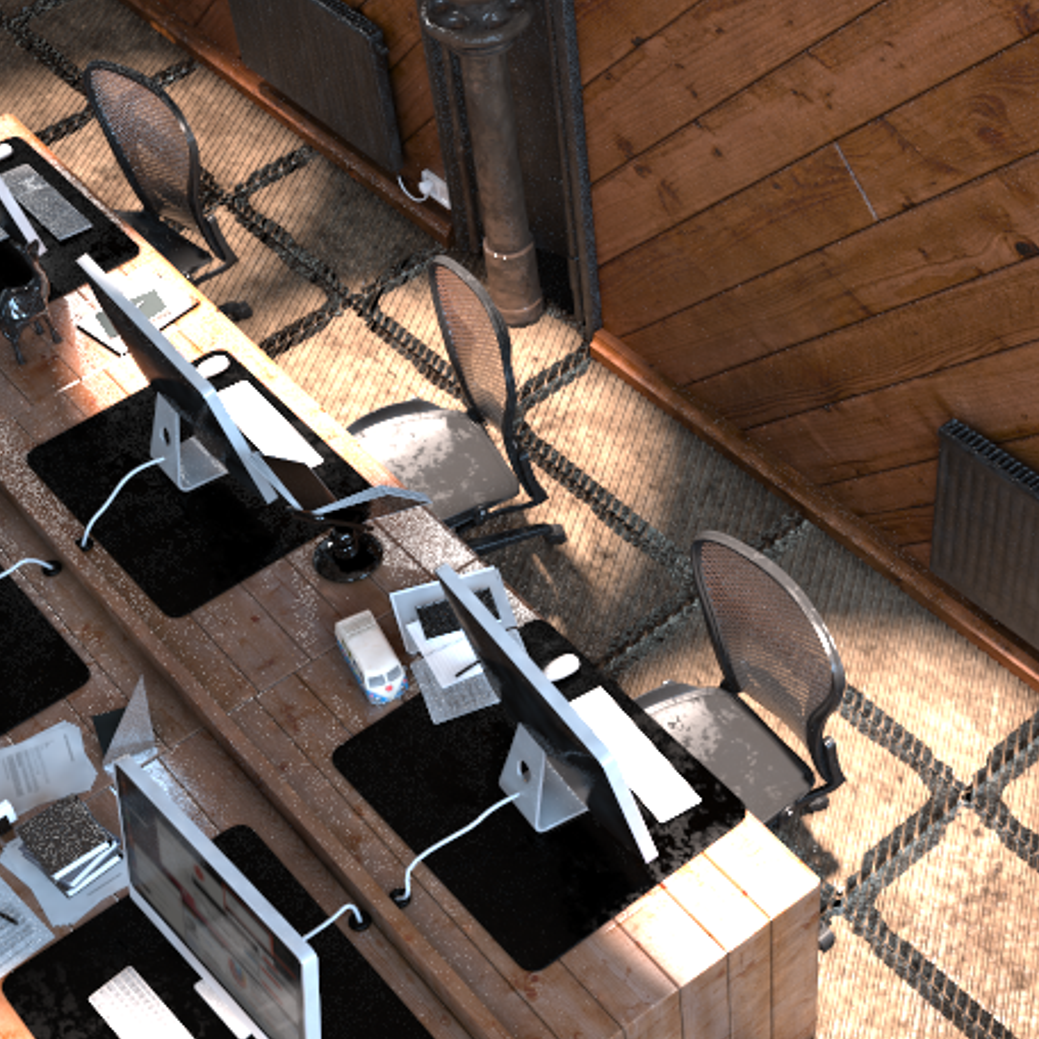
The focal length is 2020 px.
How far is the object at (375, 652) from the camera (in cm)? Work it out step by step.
Edges: (347, 617), (395, 700)
Real size: about 24.8 cm
Size in the image = sqrt((395 - 347)^2 + (700 - 617)^2) = 96 px
Depth = focal length * real size / size in the image = 2020 * 24.8 / 96 = 521.8 cm
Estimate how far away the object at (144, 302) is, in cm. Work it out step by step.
Edges: (73, 321), (196, 306)
Real size: about 37.9 cm
Size in the image = sqrt((196 - 73)^2 + (321 - 306)^2) = 124 px
Depth = focal length * real size / size in the image = 2020 * 37.9 / 124 = 617.4 cm
